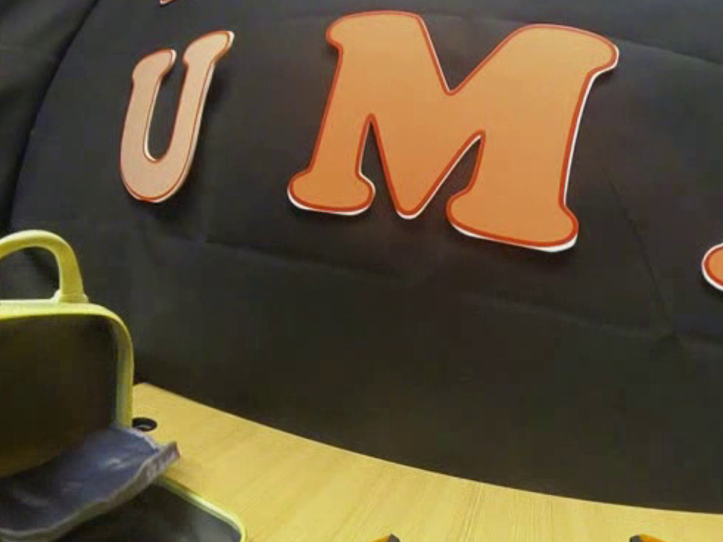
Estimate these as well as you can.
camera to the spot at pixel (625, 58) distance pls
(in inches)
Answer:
18.2 inches
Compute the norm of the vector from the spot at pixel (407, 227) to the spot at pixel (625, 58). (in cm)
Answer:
37.0 centimeters
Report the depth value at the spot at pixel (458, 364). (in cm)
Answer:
58.3 centimeters
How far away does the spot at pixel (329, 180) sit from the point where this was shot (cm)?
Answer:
63.0 centimeters
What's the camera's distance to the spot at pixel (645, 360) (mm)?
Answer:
482 millimeters
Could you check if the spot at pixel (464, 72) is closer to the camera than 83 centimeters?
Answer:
Yes
